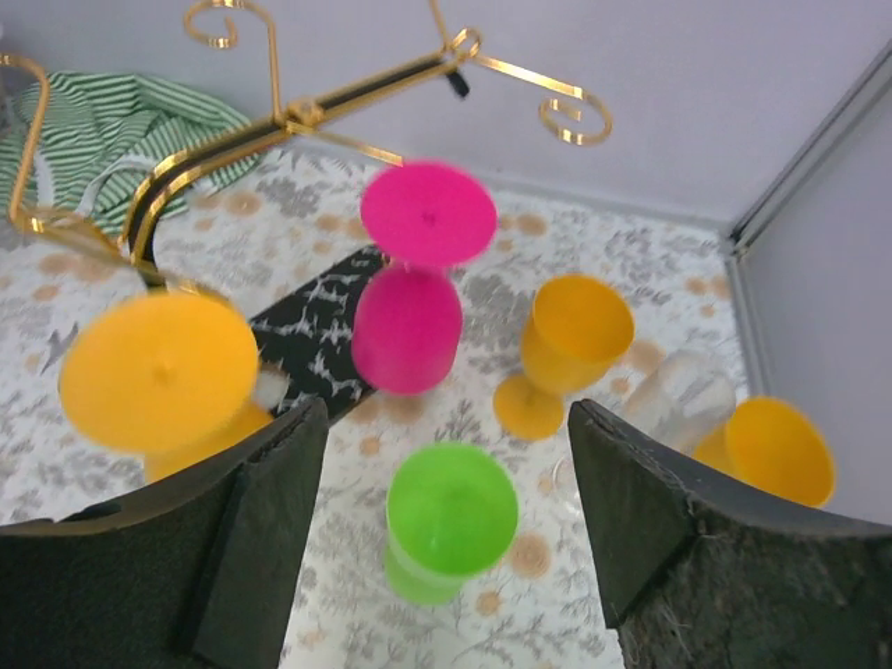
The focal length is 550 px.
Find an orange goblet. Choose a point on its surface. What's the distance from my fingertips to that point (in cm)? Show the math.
Where the fingertips would meet: at (448, 409), depth ≈ 14.9 cm
Orange goblet: at (580, 324), depth ≈ 46.1 cm
Forward = object depth - fingertip depth = 46.1 - 14.9 = 31.2 cm
Right of the fingertips ≈ 11.0 cm
Down from the fingertips ≈ -3.3 cm
Straight-line distance = √(forward² + right² + down²) = √(31.2² + 11.0² + (-3.3)²) = 33.2 cm
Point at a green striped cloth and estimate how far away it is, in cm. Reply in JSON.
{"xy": [113, 124], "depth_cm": 65.9}
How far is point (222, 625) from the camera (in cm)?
8.3
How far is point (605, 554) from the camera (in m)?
0.115
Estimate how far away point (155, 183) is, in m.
0.290
